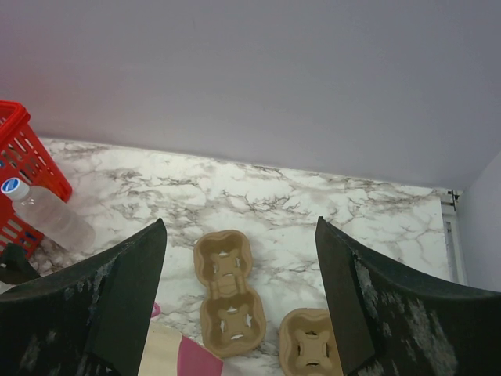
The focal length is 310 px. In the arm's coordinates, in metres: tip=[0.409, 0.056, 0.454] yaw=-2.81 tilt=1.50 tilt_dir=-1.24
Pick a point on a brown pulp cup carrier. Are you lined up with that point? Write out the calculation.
Brown pulp cup carrier: at (232, 313)
Where the gripper would land if it went straight down: (266, 356)
Offset right in the image ≈ -0.058 m
Offset up in the image ≈ 0.069 m
Image right, in the arm's axes = (cos(yaw), sin(yaw)) = (cos(-2.81), sin(-2.81)) = (-0.946, -0.326)
Image up, in the arm's axes = (-sin(yaw), cos(yaw)) = (0.326, -0.946)
Move = offset right × image right + offset up × image up = -0.058 × (-0.946, -0.326) + 0.069 × (0.326, -0.946) = (0.077, -0.046) m
Target = tip + move = (0.409, 0.056) + (0.077, -0.046) = (0.486, 0.010) m
Distance to move = √(0.077² + (-0.046)²) = 0.090 m
Lined up (within 0.02 m)? 0.090 ≥ 0.02, so no
